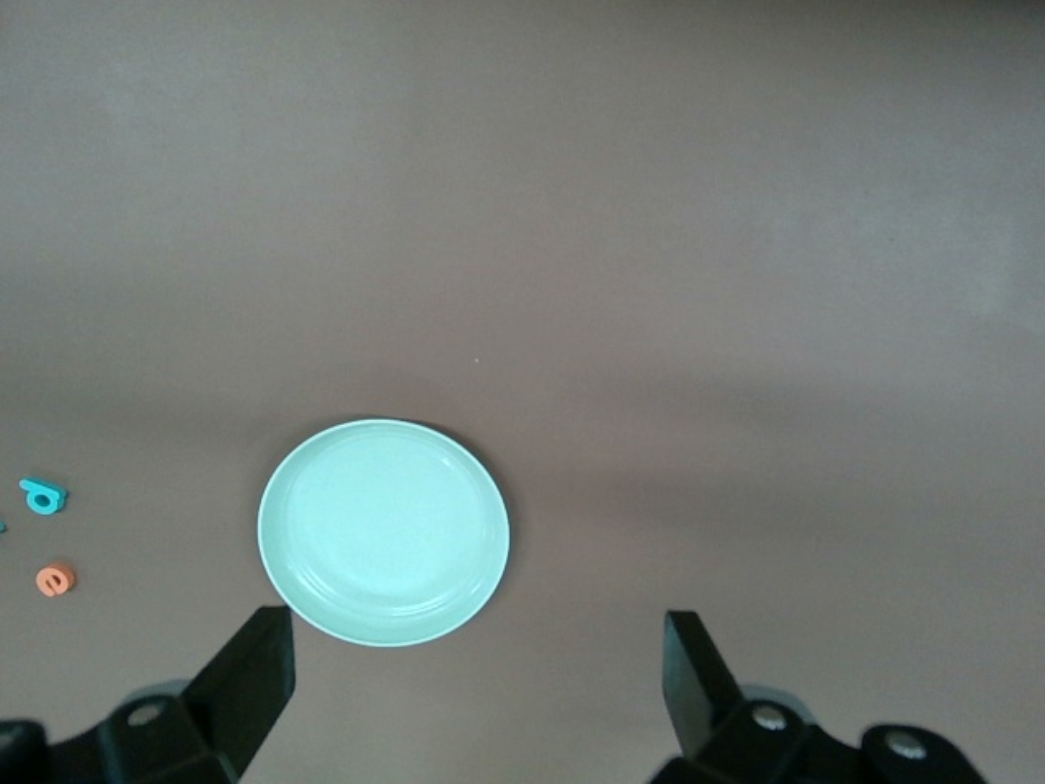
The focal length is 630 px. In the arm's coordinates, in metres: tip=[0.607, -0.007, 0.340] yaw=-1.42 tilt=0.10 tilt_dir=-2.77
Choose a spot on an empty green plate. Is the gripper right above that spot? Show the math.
Empty green plate: pixel (384, 530)
Spot straight below the gripper: (498, 377)
Error right in the picture ≈ -0.097 m
Error up in the picture ≈ -0.128 m
Picture right, in the arm's axes = (cos(yaw), sin(yaw)) = (cos(-1.42), sin(-1.42)) = (0.150, -0.989)
Picture up, in the arm's axes = (-sin(yaw), cos(yaw)) = (0.989, 0.150)
Move = error right × picture right + error up × picture up = -0.097 × (0.150, -0.989) + (-0.128) × (0.989, 0.150) = (-0.141, 0.077) m
New position = tip + move = (0.607, -0.007) + (-0.141, 0.077) = (0.466, 0.070) m
Length of the move = √((-0.141)² + 0.077²) = 0.161 m
Lined up (within 0.02 m)? 0.161 ≥ 0.02, so no
